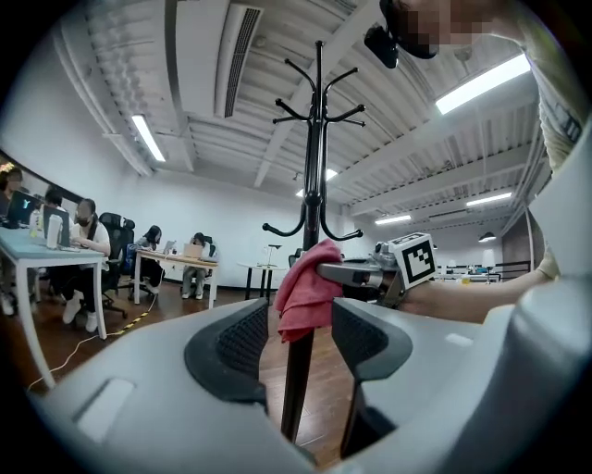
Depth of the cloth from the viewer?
21 centimeters.
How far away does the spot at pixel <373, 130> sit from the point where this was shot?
171 centimeters.
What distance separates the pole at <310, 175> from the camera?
30 centimeters.
